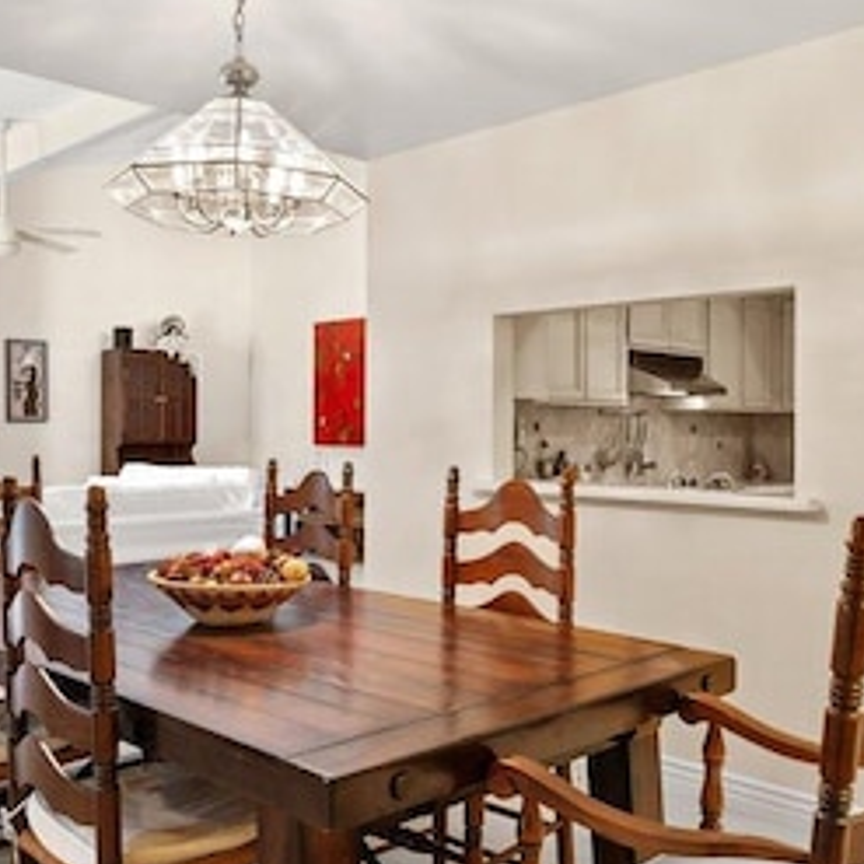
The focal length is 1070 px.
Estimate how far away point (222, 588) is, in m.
2.45
